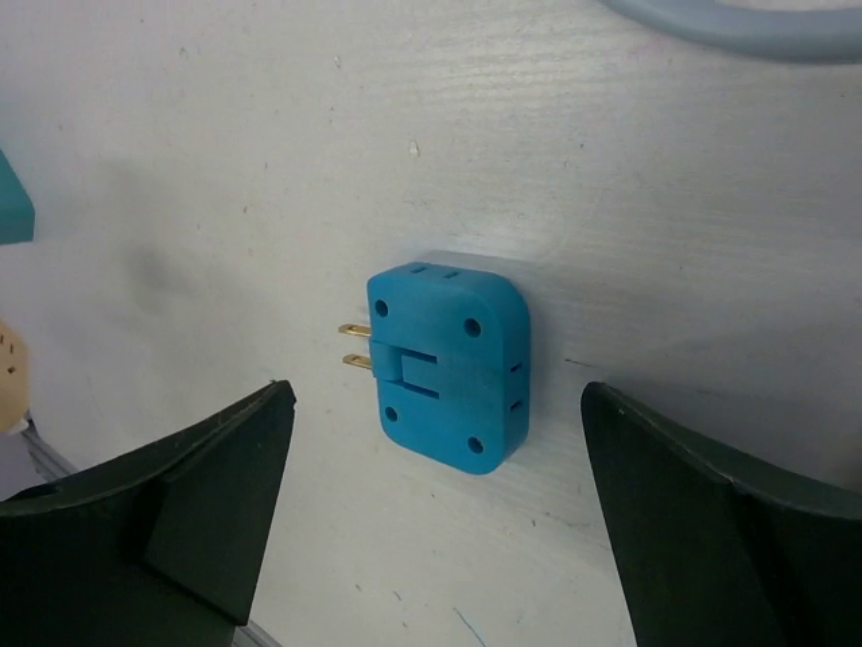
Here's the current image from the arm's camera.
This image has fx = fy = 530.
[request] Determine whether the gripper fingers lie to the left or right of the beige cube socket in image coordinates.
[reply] right
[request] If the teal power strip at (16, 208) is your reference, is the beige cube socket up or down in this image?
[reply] down
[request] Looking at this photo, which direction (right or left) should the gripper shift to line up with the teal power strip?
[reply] left
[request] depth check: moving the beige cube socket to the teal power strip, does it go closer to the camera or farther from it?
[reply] farther
